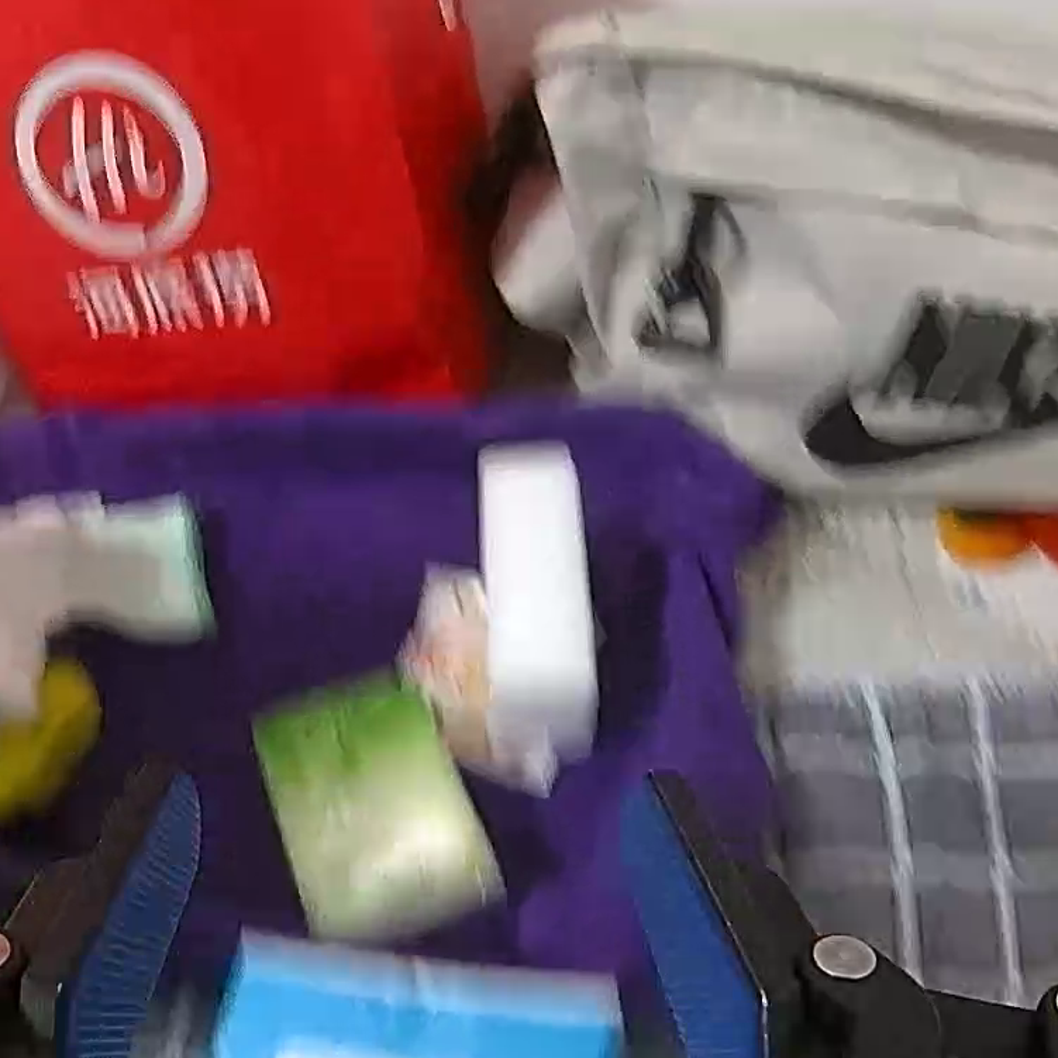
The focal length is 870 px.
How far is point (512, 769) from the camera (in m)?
0.264
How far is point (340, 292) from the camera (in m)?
0.322
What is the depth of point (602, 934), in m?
0.203
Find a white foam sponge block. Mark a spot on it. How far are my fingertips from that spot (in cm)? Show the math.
Where the fingertips would meet: at (419, 800), depth ≈ 12.9 cm
White foam sponge block: at (531, 489), depth ≈ 26.2 cm
Ahead = object depth - fingertip depth = 26.2 - 12.9 = 13.3 cm
Right of the fingertips ≈ 3.5 cm
Down from the fingertips ≈ -5.8 cm
Total distance = √(ahead² + right² + down²) = √(13.3² + 3.5² + (-5.8)²) = 14.9 cm
